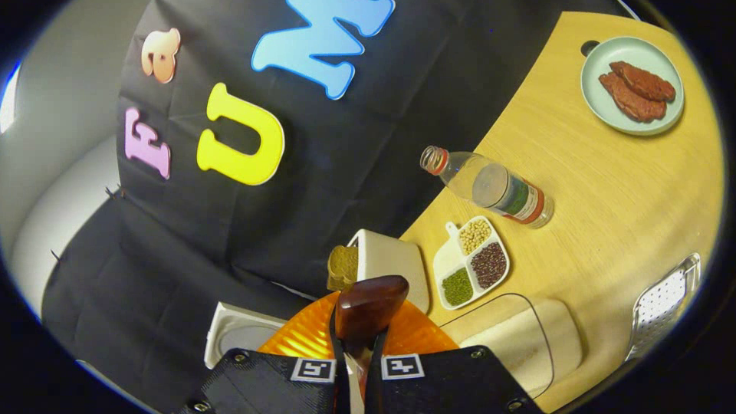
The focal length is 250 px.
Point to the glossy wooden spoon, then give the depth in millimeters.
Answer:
(369, 303), 88 millimeters

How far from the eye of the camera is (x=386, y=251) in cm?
51.8

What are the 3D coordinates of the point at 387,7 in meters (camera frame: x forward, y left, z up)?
(0.398, -0.056, 0.536)

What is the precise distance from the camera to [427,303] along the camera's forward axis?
453 mm

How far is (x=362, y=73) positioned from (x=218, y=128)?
520 mm

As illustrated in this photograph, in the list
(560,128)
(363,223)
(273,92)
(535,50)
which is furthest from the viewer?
(363,223)

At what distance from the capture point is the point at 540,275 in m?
0.264

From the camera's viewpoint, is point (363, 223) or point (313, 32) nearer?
point (313, 32)

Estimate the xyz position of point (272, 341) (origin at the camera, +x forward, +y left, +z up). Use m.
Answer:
(0.084, 0.039, -0.066)

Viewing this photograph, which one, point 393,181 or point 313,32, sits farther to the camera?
point 393,181

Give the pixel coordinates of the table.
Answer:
(615,181)

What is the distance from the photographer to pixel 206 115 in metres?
0.636

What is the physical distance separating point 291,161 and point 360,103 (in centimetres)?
29.3

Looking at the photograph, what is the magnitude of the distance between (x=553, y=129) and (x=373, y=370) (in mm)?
444

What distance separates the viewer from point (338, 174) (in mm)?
738

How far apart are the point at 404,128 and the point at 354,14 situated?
378mm

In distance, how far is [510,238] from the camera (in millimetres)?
348

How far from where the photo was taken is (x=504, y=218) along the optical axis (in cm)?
37.8

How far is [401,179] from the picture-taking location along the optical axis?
725 mm
